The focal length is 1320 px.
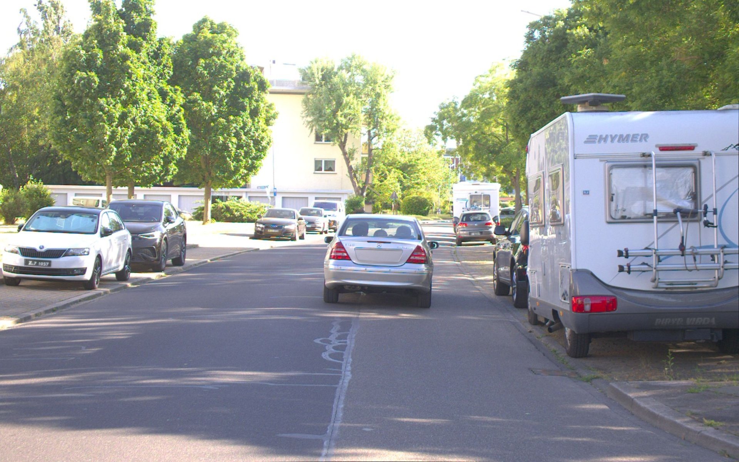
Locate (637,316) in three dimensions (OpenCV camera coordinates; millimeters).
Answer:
(2729, 906, 13314)

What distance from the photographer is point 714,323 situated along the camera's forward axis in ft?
43.7

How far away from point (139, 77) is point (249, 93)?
20953mm

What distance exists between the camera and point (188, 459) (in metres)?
7.87

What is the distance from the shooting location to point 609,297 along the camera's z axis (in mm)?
13192

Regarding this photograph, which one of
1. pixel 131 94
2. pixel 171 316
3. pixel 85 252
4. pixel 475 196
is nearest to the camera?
pixel 171 316

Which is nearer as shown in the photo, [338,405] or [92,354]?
[338,405]

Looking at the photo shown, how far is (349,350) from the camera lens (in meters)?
14.2

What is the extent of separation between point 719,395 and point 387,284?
8.83m

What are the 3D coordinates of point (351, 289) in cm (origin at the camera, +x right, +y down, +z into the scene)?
(-23, 96, 2009)

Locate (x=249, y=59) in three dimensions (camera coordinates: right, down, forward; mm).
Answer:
(-6397, -9001, 71864)

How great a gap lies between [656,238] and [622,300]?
72 cm

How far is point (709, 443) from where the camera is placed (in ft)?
30.3

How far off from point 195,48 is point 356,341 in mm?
59162

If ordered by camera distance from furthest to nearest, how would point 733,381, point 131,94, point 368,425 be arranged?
1. point 131,94
2. point 733,381
3. point 368,425

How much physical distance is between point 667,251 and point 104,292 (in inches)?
482

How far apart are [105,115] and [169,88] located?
12101mm

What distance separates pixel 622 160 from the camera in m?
13.4

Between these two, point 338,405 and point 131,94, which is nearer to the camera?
point 338,405

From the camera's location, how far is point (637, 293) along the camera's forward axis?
526 inches

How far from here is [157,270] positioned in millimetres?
29164

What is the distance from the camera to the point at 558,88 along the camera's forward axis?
139 ft

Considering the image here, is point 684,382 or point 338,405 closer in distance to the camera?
point 338,405
